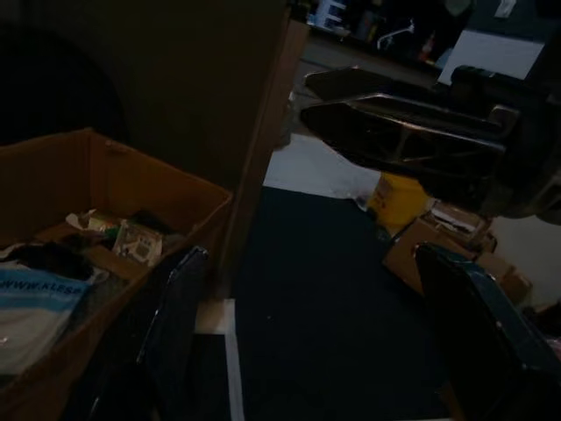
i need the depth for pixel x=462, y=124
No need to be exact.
Depth: 121 millimetres.

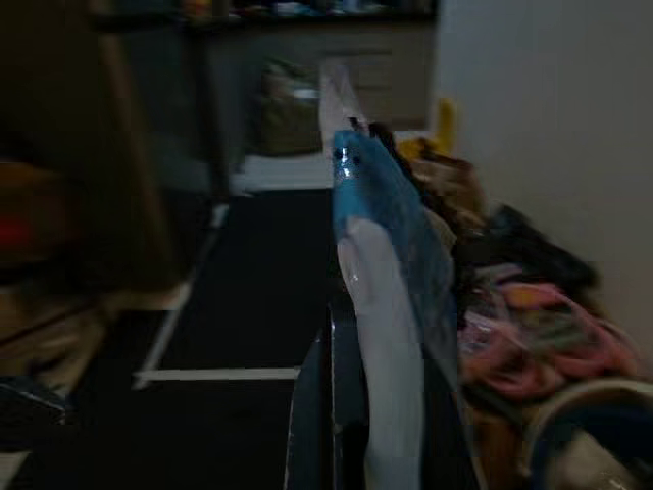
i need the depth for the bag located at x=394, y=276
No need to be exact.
Depth: 72 millimetres.

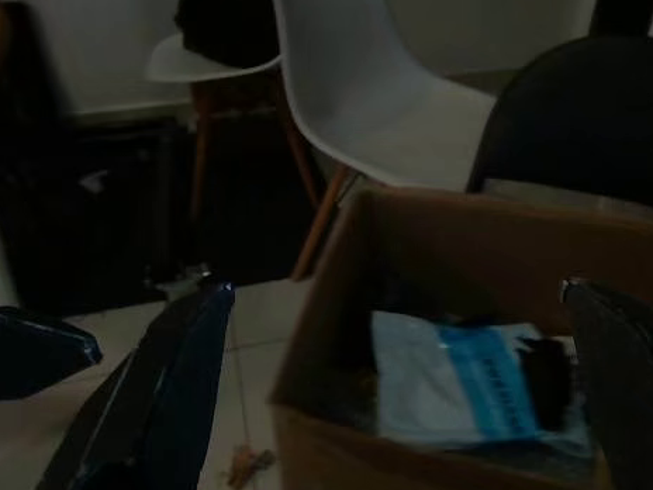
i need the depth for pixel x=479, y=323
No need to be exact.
Depth: 580 millimetres.

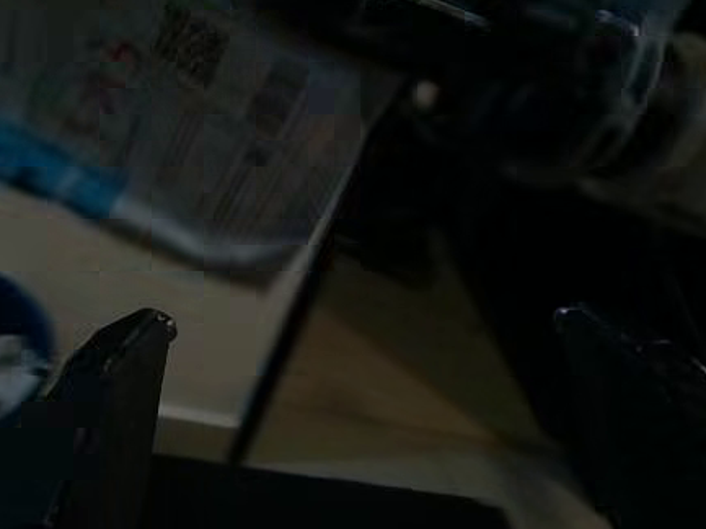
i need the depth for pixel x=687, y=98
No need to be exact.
Depth: 202 millimetres.

